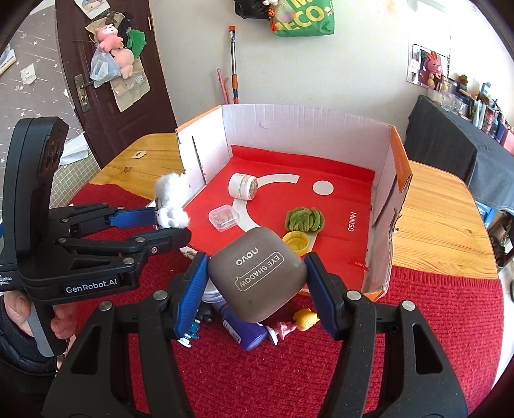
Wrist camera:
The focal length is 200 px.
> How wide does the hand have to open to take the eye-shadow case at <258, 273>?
4.7cm.
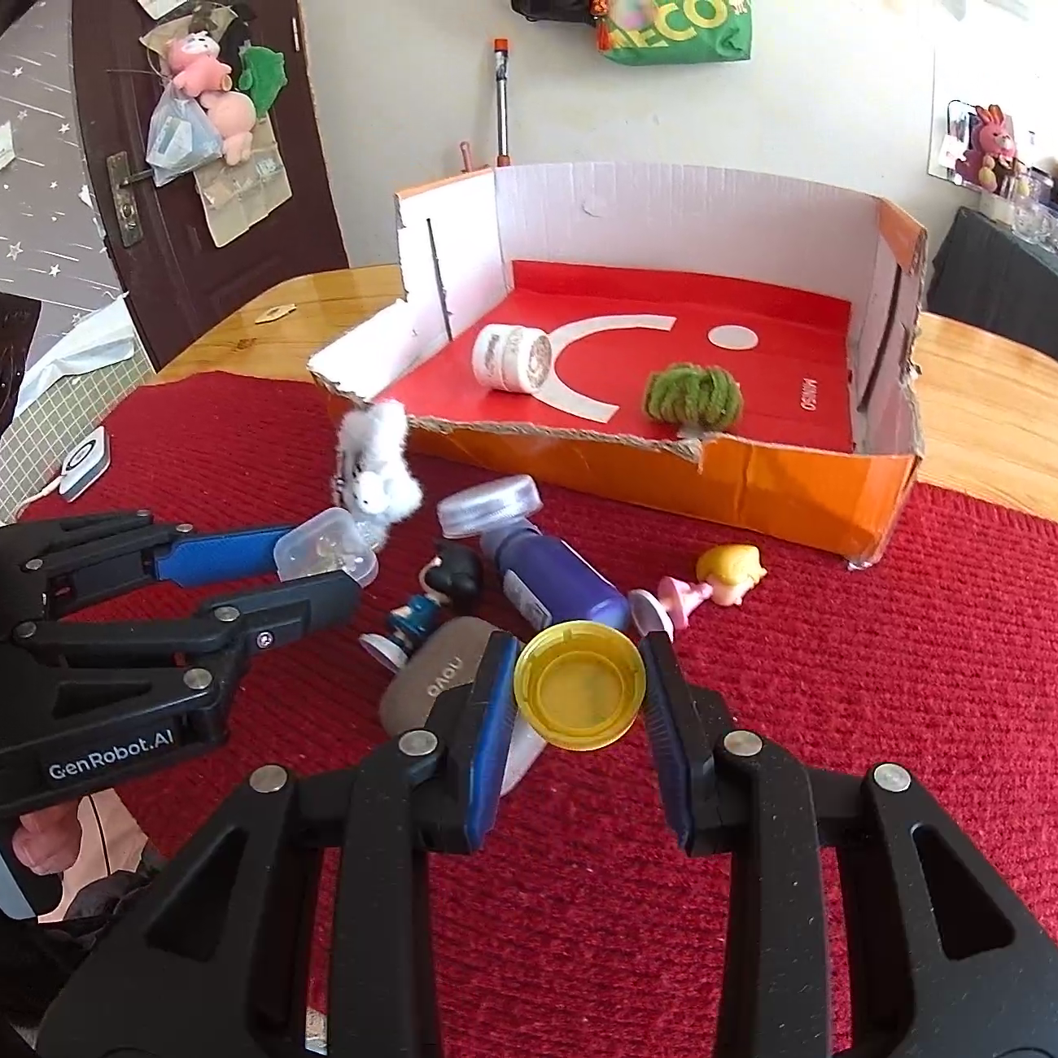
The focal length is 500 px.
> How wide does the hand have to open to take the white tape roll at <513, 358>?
4.4cm.
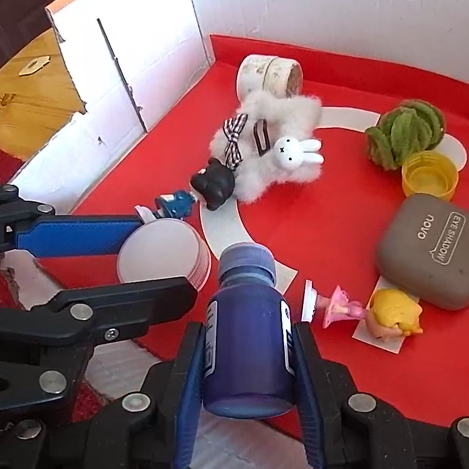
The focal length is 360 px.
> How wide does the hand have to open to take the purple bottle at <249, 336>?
2.6cm.
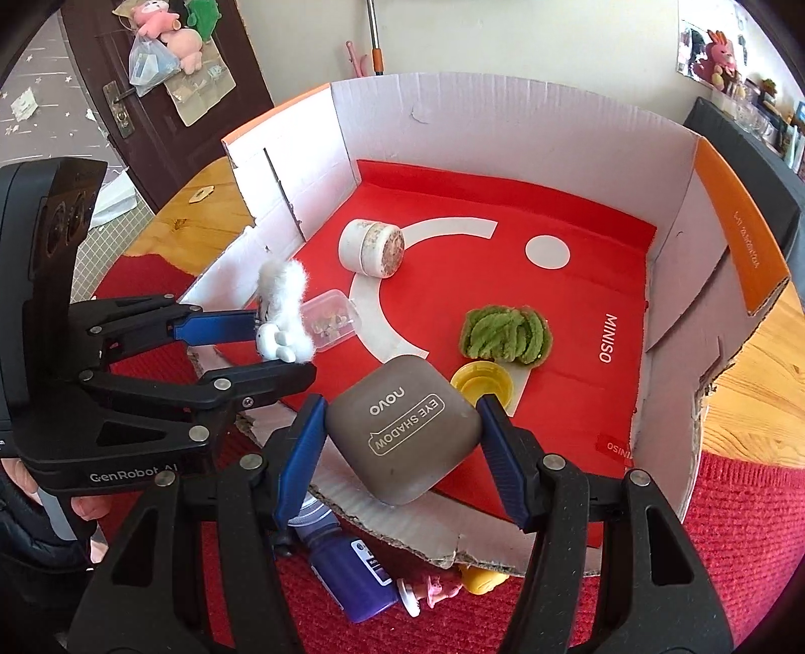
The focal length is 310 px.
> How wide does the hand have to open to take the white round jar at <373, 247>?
4.2cm.
